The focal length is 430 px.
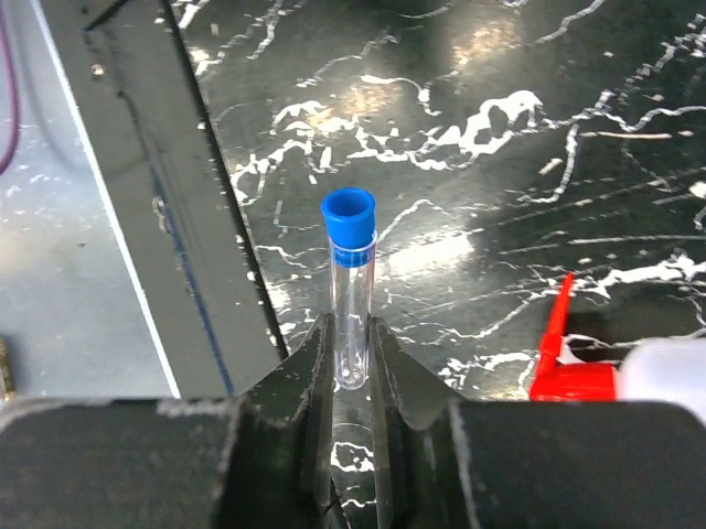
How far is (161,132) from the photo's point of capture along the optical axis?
1.061 ft

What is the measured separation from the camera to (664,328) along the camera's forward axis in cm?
21.2

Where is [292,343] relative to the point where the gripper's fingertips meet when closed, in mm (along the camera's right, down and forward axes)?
(-45, 34, 165)

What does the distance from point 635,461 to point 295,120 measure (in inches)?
10.83

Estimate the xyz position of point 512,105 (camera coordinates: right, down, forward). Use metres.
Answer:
(0.080, -0.084, 0.221)

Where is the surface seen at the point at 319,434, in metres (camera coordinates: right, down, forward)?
(-0.007, 0.030, 0.078)

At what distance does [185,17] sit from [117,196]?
153mm

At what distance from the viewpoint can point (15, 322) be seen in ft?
1.54

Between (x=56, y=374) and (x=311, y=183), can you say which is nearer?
(x=311, y=183)

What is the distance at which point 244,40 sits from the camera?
28.0cm

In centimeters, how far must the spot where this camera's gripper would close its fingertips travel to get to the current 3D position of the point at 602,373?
12.7

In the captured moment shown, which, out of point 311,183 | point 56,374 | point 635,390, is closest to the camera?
point 635,390

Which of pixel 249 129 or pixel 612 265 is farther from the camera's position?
pixel 249 129

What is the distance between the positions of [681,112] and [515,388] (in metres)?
0.16

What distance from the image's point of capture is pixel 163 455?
31mm

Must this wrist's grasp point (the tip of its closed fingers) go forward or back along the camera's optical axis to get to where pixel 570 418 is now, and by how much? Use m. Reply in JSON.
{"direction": "back", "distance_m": 0.116}

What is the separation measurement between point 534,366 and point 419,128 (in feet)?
0.49

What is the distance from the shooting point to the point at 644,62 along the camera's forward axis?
0.19 metres

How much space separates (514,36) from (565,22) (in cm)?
2.3

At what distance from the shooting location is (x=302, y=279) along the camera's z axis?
0.981 ft

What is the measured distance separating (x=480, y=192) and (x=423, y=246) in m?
0.04

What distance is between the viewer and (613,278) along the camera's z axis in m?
0.22

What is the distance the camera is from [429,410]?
0.237ft

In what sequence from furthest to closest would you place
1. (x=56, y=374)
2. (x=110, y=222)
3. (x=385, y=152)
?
(x=56, y=374)
(x=110, y=222)
(x=385, y=152)

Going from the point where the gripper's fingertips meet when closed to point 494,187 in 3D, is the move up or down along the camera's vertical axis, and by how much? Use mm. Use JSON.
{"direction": "up", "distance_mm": 63}

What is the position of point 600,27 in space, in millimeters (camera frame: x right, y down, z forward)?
(113, -113, 198)
